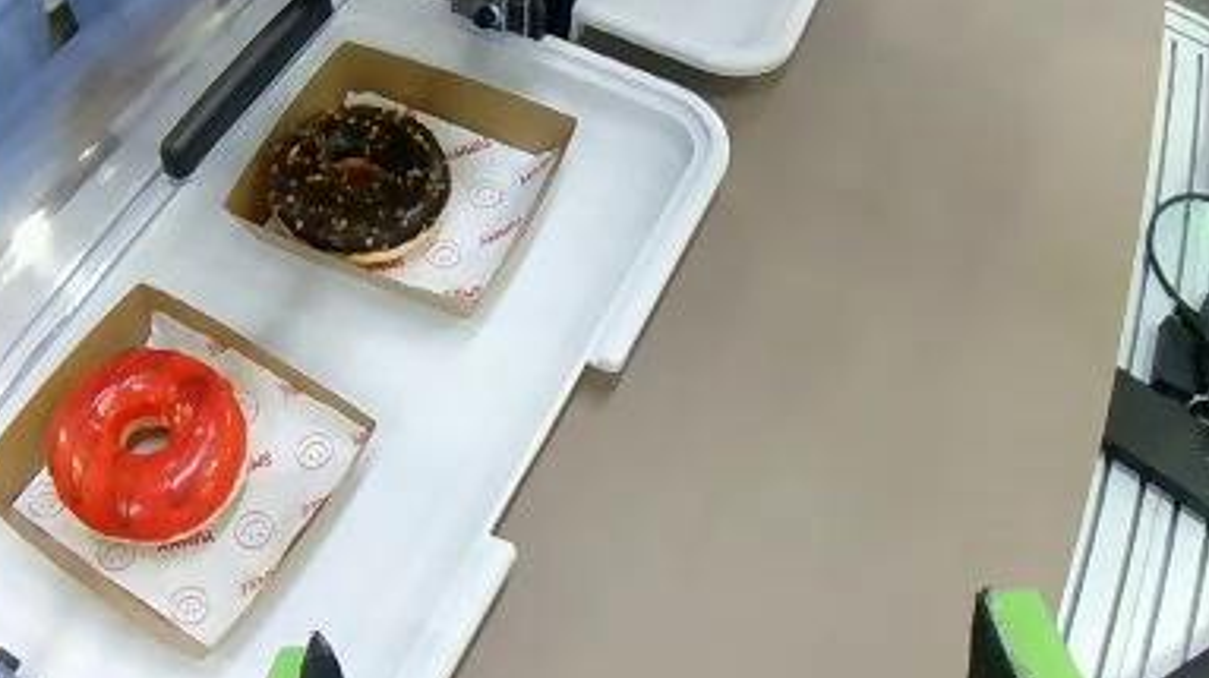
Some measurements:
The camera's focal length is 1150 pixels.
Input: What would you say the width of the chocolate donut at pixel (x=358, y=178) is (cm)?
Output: 9.1
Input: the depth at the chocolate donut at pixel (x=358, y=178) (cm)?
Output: 57.2
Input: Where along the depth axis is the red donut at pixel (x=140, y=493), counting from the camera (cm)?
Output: 46.5
